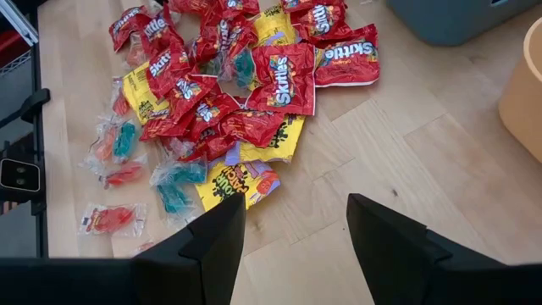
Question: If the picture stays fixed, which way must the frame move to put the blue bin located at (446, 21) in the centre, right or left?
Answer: right

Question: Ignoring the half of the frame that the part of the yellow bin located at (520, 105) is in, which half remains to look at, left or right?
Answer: left

